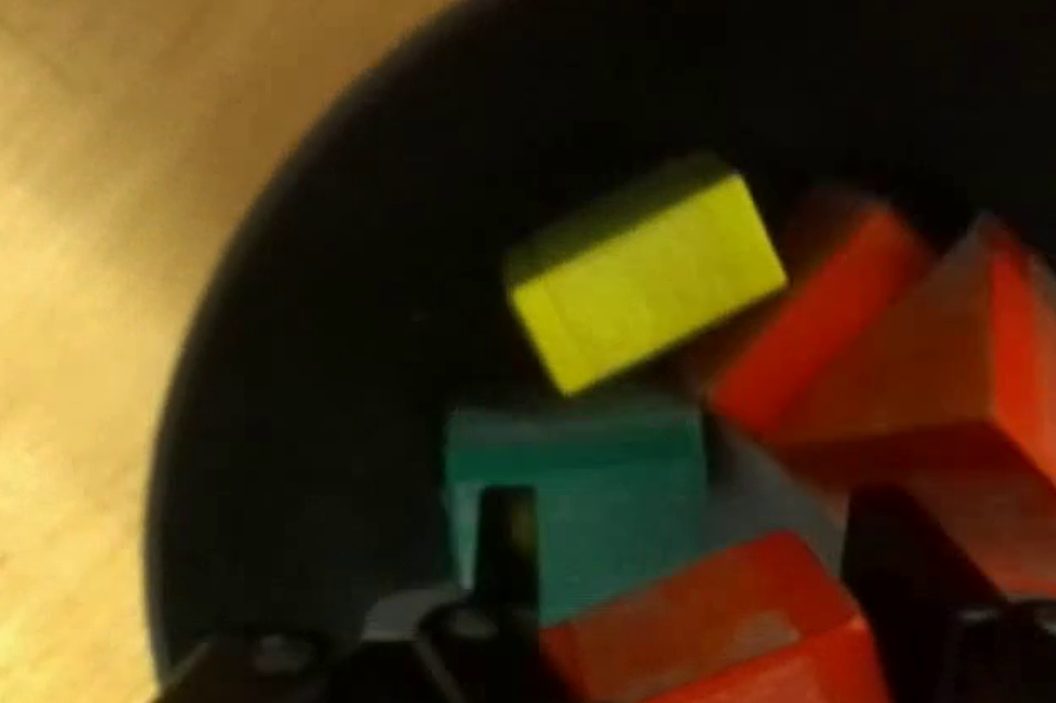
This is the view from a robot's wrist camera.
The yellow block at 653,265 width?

1.0in

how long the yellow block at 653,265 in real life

1.4in

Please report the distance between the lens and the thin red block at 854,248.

7.0in

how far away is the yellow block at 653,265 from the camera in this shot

6.9in

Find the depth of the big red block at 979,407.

6.0in

